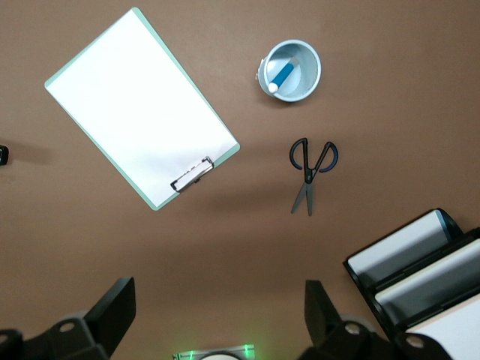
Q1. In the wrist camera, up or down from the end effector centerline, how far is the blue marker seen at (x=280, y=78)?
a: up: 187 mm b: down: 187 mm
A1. a

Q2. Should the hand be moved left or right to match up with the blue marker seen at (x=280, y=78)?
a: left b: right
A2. b

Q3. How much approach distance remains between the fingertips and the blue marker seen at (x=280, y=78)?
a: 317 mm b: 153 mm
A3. a

